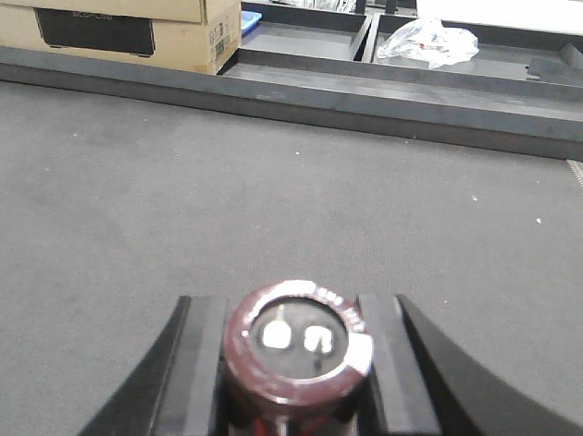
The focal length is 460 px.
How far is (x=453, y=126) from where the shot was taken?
0.846m

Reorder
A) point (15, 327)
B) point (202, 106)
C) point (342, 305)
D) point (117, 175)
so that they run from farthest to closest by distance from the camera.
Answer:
point (202, 106)
point (117, 175)
point (15, 327)
point (342, 305)

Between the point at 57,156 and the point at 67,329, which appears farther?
the point at 57,156

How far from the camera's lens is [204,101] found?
0.921 metres

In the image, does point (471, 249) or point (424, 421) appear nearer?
point (424, 421)

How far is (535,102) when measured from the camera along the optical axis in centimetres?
103.2

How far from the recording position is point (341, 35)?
1689 millimetres

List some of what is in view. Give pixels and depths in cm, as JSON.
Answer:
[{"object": "capacitor", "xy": [297, 340], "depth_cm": 9.1}, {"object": "grey mat", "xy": [133, 183], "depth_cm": 71.0}]

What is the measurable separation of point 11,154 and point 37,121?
118 mm

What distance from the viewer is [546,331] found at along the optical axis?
1.746ft

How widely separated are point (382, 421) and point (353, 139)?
31.99 inches

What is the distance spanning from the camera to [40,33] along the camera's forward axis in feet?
3.060

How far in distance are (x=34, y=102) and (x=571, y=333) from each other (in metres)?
0.980

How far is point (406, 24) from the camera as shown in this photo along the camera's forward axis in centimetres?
155.6

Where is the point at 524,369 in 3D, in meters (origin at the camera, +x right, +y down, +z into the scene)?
(0.247, 0.161, 0.491)

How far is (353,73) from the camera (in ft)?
3.553

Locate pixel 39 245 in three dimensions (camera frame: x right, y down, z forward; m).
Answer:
(-0.326, 0.035, 0.592)
